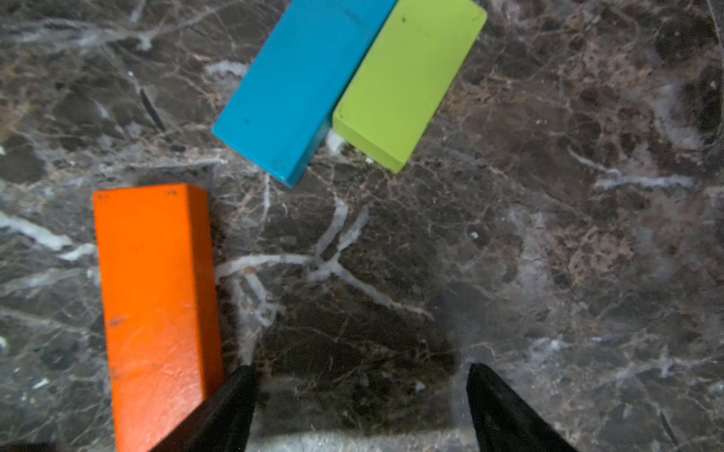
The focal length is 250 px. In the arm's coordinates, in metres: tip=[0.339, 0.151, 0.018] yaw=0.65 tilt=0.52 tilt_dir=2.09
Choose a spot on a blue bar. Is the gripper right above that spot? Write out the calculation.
Blue bar: pixel (275, 119)
Going straight down, the gripper lands at: (358, 368)
Error right in the image ≈ -0.031 m
Error up in the image ≈ 0.085 m
Image right, in the arm's axes = (cos(yaw), sin(yaw)) = (cos(0.65), sin(0.65)) = (0.796, 0.605)
Image up, in the arm's axes = (-sin(yaw), cos(yaw)) = (-0.605, 0.796)
Move = error right × image right + error up × image up = -0.031 × (0.796, 0.605) + 0.085 × (-0.605, 0.796) = (-0.076, 0.049) m
New position = tip + move = (0.339, 0.151) + (-0.076, 0.049) = (0.263, 0.200) m
Distance to move = √((-0.076)² + 0.049²) = 0.090 m
Lined up (within 0.02 m)? 0.090 ≥ 0.02, so no
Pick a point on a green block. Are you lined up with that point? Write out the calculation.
Green block: pixel (393, 96)
Going straight down, the gripper lands at: (358, 368)
Error right in the image ≈ 0.009 m
Error up in the image ≈ 0.095 m
Image right, in the arm's axes = (cos(yaw), sin(yaw)) = (cos(0.65), sin(0.65)) = (0.796, 0.605)
Image up, in the arm's axes = (-sin(yaw), cos(yaw)) = (-0.605, 0.796)
Move = error right × image right + error up × image up = 0.009 × (0.796, 0.605) + 0.095 × (-0.605, 0.796) = (-0.050, 0.081) m
New position = tip + move = (0.339, 0.151) + (-0.050, 0.081) = (0.289, 0.232) m
Distance to move = √((-0.050)² + 0.081²) = 0.095 m
Lined up (within 0.02 m)? 0.095 ≥ 0.02, so no
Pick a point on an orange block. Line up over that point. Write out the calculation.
Orange block: pixel (152, 222)
Going straight down, the gripper lands at: (358, 368)
Error right in the image ≈ -0.070 m
Error up in the image ≈ 0.053 m
Image right, in the arm's axes = (cos(yaw), sin(yaw)) = (cos(0.65), sin(0.65)) = (0.796, 0.605)
Image up, in the arm's axes = (-sin(yaw), cos(yaw)) = (-0.605, 0.796)
Move = error right × image right + error up × image up = -0.070 × (0.796, 0.605) + 0.053 × (-0.605, 0.796) = (-0.088, 0.000) m
New position = tip + move = (0.339, 0.151) + (-0.088, 0.000) = (0.251, 0.151) m
Distance to move = √((-0.088)² + 0.000²) = 0.088 m
Lined up before moving (within 0.02 m)? 0.088 ≥ 0.02, so no
